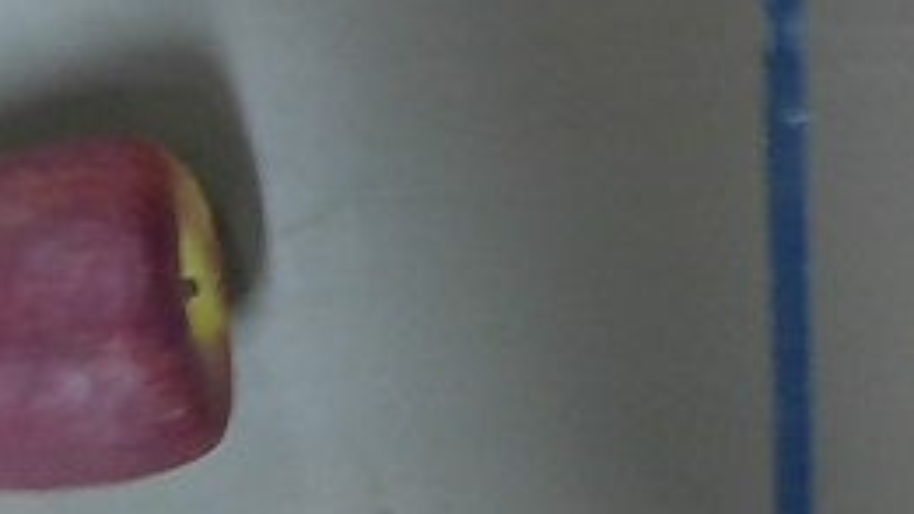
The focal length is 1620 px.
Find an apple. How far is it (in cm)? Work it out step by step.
Location: (47, 288)
Endpoints: (31, 149), (73, 485)
Size in the image = √((73 - 31)² + (485 - 149)²) = 339 px
Real size ≈ 7.1 cm
Distance from the camera = focal length × real size / size in the image = 1620 × 7.1 / 339 = 33.9 cm
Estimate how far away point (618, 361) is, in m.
0.403
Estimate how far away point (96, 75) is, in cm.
37.9
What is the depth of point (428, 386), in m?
0.403
